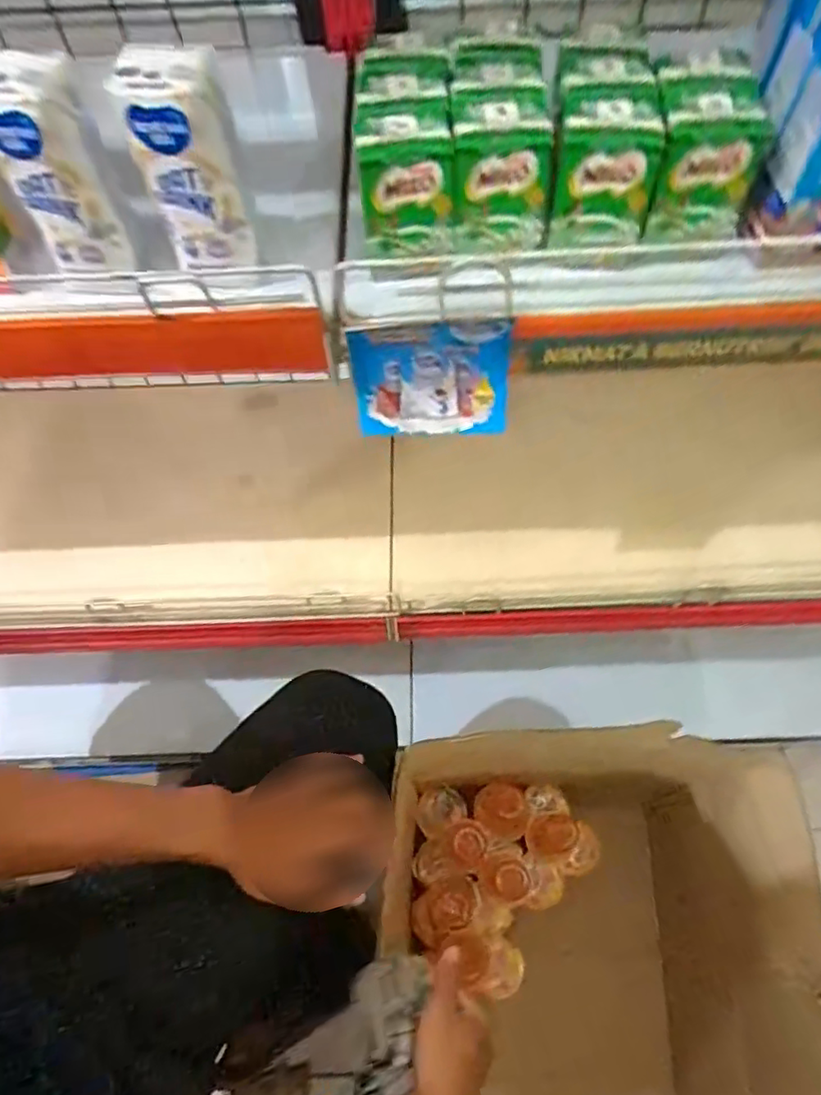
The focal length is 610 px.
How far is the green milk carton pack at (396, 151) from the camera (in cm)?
36.0
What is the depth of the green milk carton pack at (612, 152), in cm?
35.7
